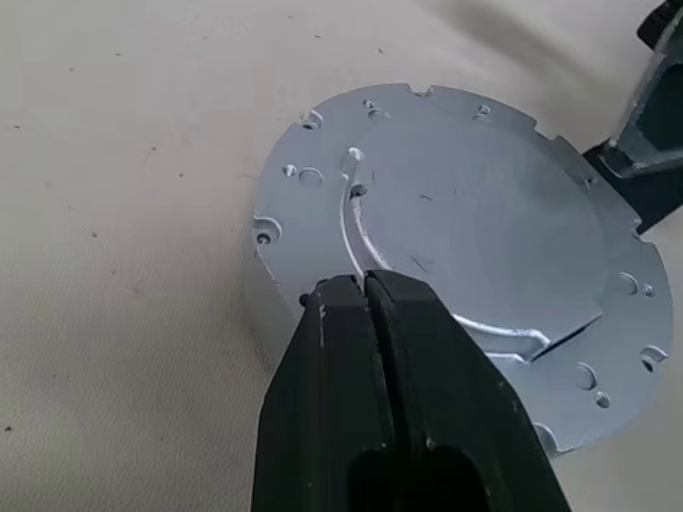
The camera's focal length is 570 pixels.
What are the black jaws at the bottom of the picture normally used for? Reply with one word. Gripping
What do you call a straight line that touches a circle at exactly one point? It is called a tangent.
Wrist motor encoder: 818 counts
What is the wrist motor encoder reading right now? The wrist motor encoder reads 818 counts.
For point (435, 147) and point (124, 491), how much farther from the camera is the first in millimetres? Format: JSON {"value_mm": 32}
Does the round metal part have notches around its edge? Yes, it has several.
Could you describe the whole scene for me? A round, silver-grey metal part with notches, small holes and a curved groove rests on a pale surface dotted with dark specks. Black gripper jaws reach in from the bottom and overlap the part. Another dark piece of equipment is partly visible at the upper right.
